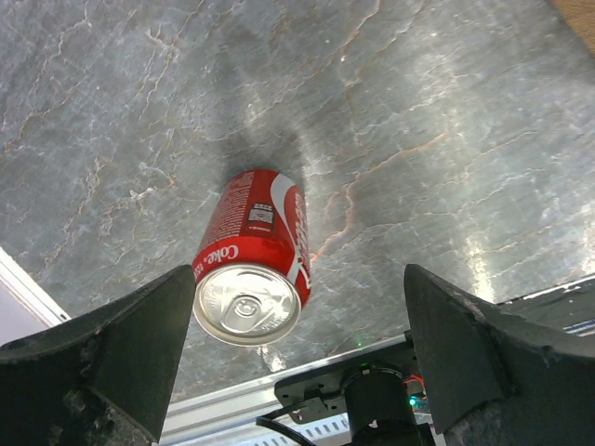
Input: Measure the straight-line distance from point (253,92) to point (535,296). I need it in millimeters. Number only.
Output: 311
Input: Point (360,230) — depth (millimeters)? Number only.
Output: 294
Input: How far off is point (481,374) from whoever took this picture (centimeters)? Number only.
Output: 8.2
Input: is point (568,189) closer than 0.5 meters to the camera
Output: yes
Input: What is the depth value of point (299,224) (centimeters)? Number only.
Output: 21.2
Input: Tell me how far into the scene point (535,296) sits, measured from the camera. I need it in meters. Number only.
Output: 0.337
